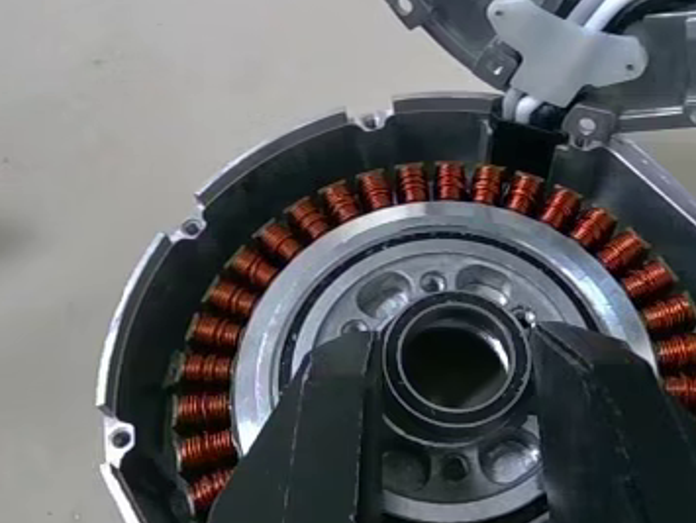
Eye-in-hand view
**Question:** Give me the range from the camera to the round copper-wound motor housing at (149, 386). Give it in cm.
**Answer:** 11 cm.

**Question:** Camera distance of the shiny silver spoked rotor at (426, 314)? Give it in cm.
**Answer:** 11 cm.

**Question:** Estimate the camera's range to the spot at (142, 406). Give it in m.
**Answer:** 0.10 m.

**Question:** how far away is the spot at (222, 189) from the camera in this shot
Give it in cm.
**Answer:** 11 cm.

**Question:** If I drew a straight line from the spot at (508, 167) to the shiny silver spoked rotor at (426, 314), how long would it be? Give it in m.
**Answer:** 0.03 m.

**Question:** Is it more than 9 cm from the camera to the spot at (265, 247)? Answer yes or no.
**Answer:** Yes.

